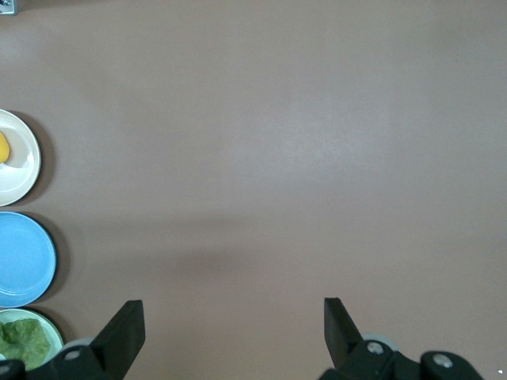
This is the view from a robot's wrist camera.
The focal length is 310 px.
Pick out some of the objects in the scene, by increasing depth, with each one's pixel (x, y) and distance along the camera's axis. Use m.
yellow food item: [4, 146], 0.605 m
white plate: [20, 172], 0.622 m
white plate: [52, 334], 0.627 m
blue plate: [28, 260], 0.633 m
green lettuce: [25, 340], 0.635 m

